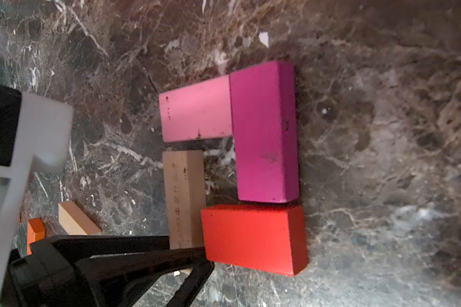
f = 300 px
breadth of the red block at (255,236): 3 centimeters.
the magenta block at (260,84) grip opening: 3 centimeters.
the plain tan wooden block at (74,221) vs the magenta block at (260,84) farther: The plain tan wooden block.
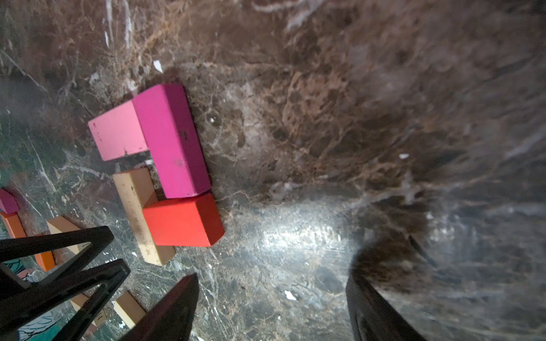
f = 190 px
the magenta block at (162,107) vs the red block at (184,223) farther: The red block.
